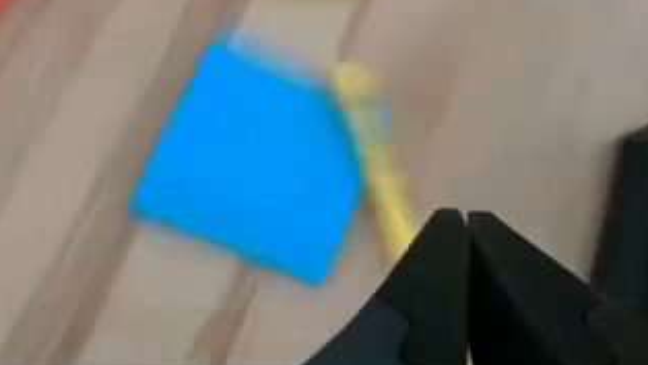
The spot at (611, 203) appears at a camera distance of 28.2 centimeters.
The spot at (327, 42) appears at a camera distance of 27.9 centimeters.
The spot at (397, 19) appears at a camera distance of 28.6 centimeters.
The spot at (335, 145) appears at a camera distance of 26.1 centimeters.
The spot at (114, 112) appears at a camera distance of 26.0 centimeters.
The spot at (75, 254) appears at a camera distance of 24.7 centimeters.
